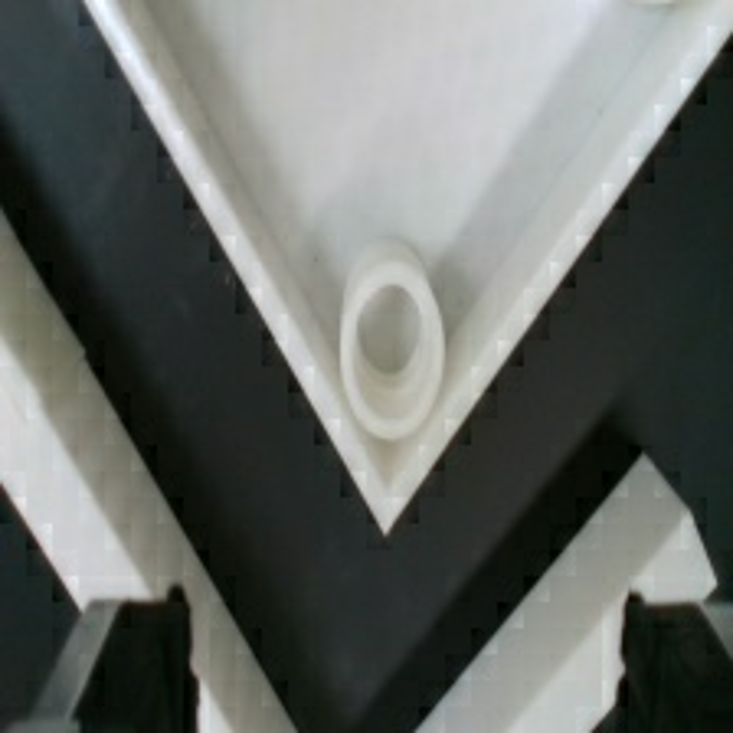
does the spot at pixel (472, 286) sit closer to the lens than the spot at pixel (381, 260) does
Format: JSON
Answer: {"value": false}
If you stretched a string from the spot at pixel (688, 446) straight to the spot at pixel (312, 574), how long would it be, in centimetres? Format: JSON
Answer: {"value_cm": 14.9}
how far away is the spot at pixel (688, 446) from the camera in this shot
I need it in centimetres. Format: JSON
Answer: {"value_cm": 20.2}
From the camera, how far is the spot at pixel (312, 279), in centimetres? Format: JSON
Answer: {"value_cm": 18.4}
From the camera's point of view, how much farther is the spot at pixel (312, 574) than the spot at pixel (499, 53), in centimetres? Format: JSON
Answer: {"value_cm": 3.0}
